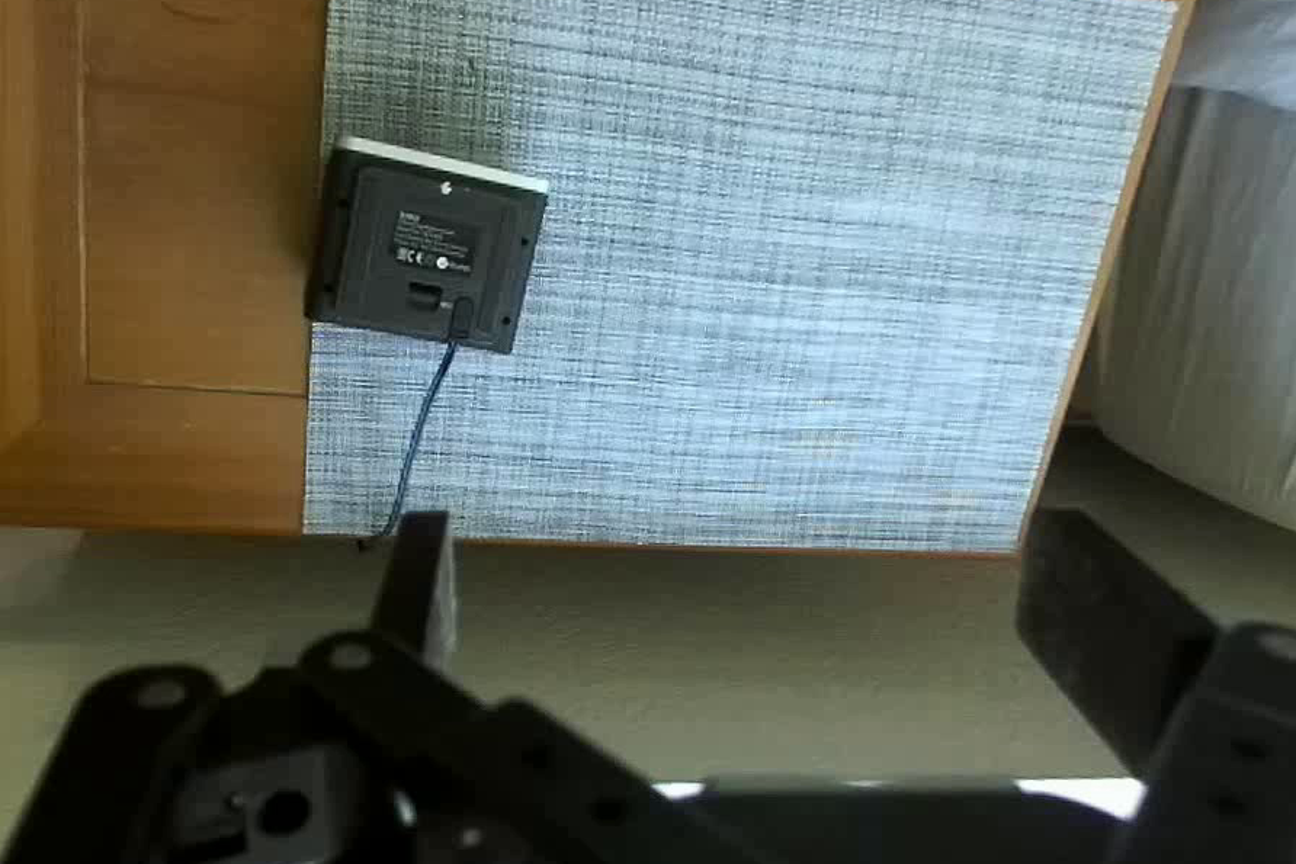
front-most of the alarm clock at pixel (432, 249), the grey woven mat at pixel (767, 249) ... the alarm clock
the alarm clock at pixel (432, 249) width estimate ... 9.8 cm
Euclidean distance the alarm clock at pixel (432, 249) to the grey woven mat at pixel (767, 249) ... 19.8 cm
